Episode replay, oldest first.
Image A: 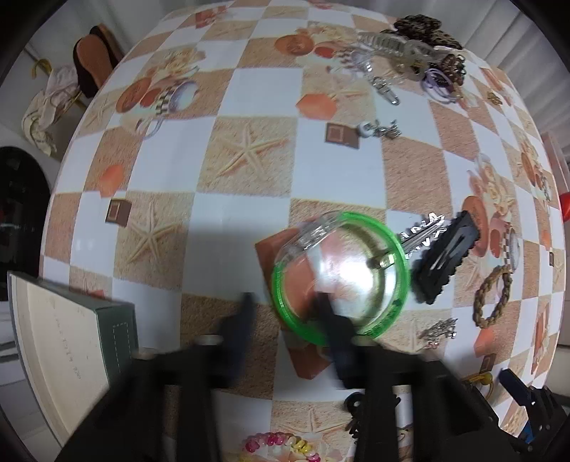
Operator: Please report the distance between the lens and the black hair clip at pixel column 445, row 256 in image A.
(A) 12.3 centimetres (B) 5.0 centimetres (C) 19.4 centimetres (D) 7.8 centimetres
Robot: A
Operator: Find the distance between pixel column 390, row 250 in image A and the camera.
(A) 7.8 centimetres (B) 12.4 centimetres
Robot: B
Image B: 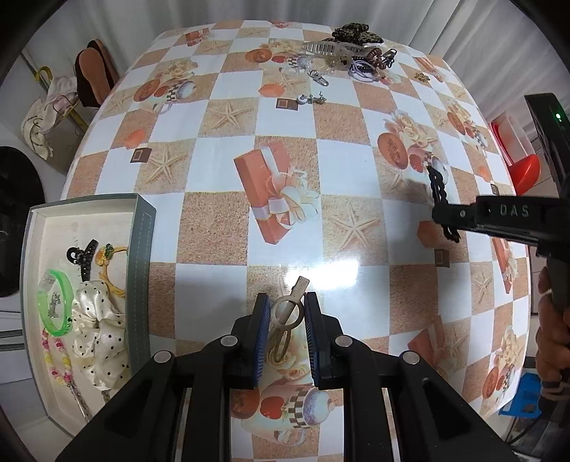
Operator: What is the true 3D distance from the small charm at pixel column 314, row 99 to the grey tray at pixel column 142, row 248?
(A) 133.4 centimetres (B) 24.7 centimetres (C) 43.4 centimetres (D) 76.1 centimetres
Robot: B
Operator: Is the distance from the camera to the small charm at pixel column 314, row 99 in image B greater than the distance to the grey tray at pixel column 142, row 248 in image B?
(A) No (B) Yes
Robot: B
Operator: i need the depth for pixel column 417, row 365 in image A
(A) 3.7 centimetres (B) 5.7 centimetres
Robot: B
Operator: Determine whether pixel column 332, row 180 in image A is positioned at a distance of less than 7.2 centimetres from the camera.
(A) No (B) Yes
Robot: A
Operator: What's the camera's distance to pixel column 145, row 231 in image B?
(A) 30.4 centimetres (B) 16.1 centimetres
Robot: B
